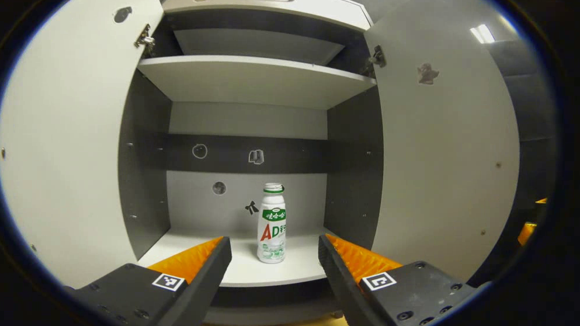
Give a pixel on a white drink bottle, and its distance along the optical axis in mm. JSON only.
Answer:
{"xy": [272, 224], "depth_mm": 351}

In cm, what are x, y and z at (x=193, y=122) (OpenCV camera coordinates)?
(-28.3, -13.0, 48.3)

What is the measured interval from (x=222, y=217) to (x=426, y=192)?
0.521 metres

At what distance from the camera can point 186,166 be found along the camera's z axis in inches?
18.96

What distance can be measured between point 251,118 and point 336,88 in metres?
0.265

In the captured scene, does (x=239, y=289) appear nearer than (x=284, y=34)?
Yes

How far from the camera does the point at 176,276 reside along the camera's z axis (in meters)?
0.075

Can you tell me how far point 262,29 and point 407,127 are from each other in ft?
1.348

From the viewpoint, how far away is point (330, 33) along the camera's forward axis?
0.356 meters

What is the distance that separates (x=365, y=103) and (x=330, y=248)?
386 mm

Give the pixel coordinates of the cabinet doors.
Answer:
[65,129]

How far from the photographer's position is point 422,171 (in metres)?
0.246

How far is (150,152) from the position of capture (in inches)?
14.00

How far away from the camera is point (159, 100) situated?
0.369m

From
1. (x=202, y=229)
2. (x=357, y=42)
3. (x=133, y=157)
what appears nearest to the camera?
(x=133, y=157)

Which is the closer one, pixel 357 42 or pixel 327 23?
pixel 327 23

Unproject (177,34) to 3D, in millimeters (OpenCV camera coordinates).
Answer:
(-284, -373, 305)

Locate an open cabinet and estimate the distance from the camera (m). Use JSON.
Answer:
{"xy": [252, 80], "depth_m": 0.363}

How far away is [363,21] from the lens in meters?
0.321

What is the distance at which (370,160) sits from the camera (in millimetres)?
388
